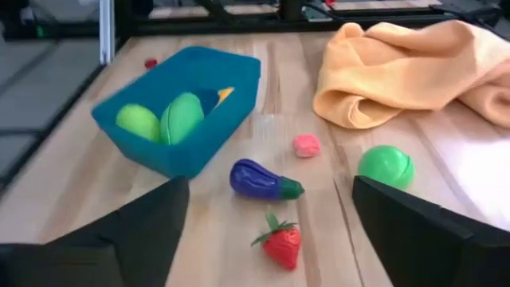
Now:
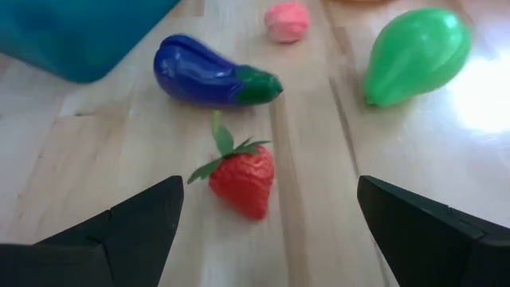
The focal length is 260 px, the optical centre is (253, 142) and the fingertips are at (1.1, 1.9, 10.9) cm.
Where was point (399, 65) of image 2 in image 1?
[374, 177]
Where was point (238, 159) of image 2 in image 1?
[281, 232]
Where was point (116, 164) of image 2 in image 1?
[205, 234]
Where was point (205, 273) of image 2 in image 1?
out of view
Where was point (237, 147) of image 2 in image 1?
[280, 225]
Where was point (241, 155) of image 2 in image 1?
[282, 230]
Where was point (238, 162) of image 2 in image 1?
[281, 234]
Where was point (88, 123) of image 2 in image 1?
[187, 207]
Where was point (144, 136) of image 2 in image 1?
[221, 217]
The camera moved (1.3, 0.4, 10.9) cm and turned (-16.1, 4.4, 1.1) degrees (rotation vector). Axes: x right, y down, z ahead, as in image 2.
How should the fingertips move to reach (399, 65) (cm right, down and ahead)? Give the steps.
Same point in image 1: (374, 177)
Lens distortion: small
With the camera's turn undone = (374, 177) rotated by (16.1, -4.4, -1.1) degrees = (351, 101)
Disparity in x = 351 - 399 = -48 px
Pixels from centre = 351 - 253 = 98 px
Depth = (focal length * move right - pixels from centre * move ahead) / disparity = (260 * 1.3 - 98 * 10.9) / (-48) = (338 - 1068.2) / (-48) = -730.2 / (-48) = 15.2 cm
Right of the camera = (x - centre x) * depth / focal length = (399 - 253) * 15.2 / 260 = 8.5 cm
Down from the camera = (y - centre y) * depth / focal length = (65 - 142) * 15.2 / 260 = -4.5 cm
Offset = (right, down, depth) - fingertips = (8.5, -4.5, 15.2) - (1.1, 1.9, 10.9) = (7.4, -6.4, 4.3) cm
Would the fingertips close on that exact spot? no
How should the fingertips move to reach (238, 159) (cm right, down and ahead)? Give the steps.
Same point in image 1: (281, 232)
Lens distortion: small
With the camera's turn undone = (281, 232) rotated by (16.1, -4.4, -1.1) degrees = (261, 155)
Disparity in x = 261 - 238 = 23 px
Pixels from centre = 261 - 253 = 8 px
Depth = (focal length * move right - pixels from centre * move ahead) / disparity = (260 * 1.3 - 8 * 10.9) / 23 = (338 - 87.2) / 23 = 250.8 / 23 = 10.9 cm
Right of the camera = (x - centre x) * depth / focal length = (238 - 253) * 10.9 / 260 = -0.6 cm
Down from the camera = (y - centre y) * depth / focal length = (159 - 142) * 10.9 / 260 = 0.7 cm
Offset = (right, down, depth) - fingertips = (-0.6, 0.7, 10.9) - (1.1, 1.9, 10.9) = (-1.7, -1.2, 0.0) cm
Would the fingertips close on that exact spot? maybe
